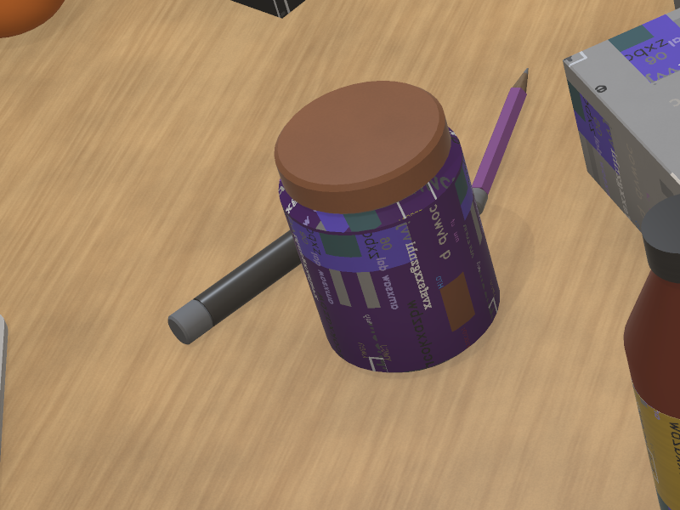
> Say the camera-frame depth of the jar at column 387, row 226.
about 843 millimeters
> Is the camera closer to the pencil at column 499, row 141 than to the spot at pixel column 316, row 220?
nope
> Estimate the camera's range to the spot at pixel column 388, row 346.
about 884 millimeters
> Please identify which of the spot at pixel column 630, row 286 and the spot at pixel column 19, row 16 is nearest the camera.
the spot at pixel column 630, row 286
